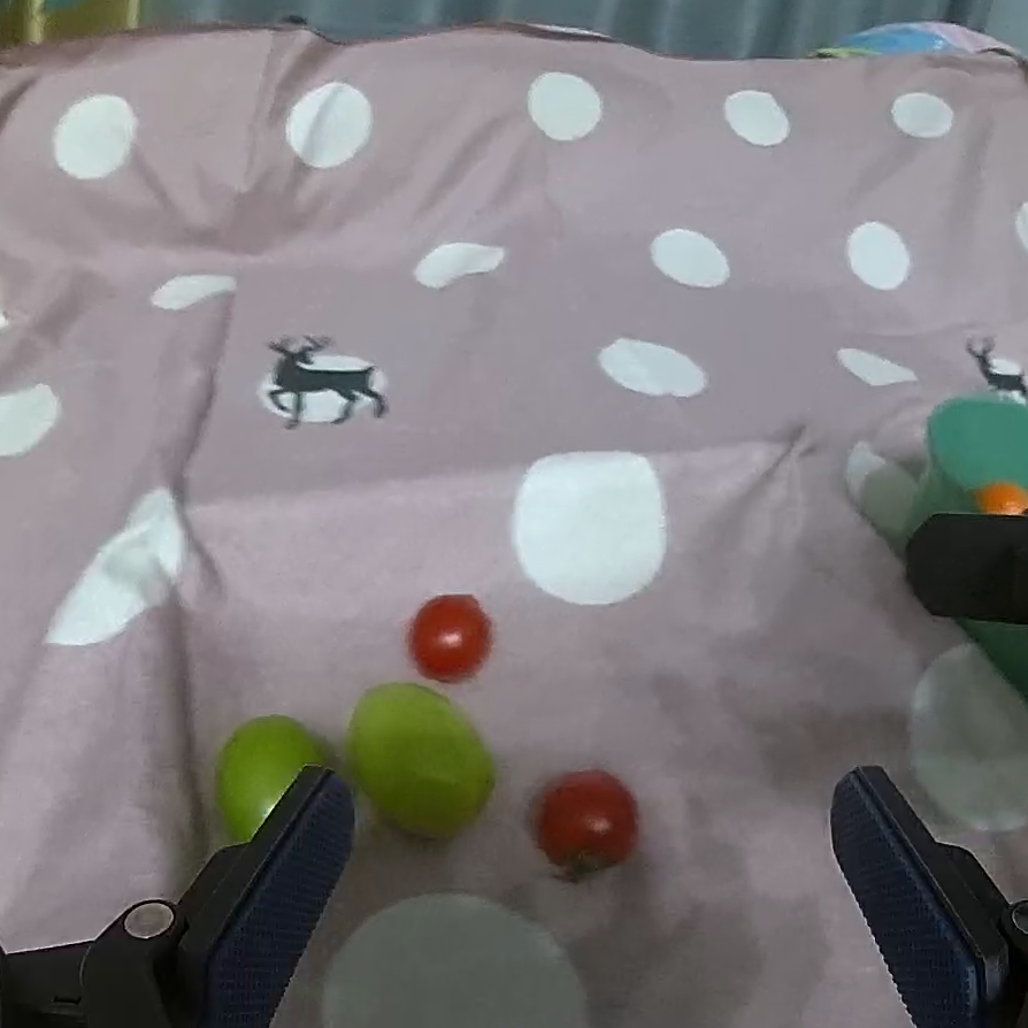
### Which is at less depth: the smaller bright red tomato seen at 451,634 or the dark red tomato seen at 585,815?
dark red tomato

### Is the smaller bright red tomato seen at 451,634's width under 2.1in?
Yes.

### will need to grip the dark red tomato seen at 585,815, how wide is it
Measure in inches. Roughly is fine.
1

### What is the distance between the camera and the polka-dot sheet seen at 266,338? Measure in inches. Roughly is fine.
15

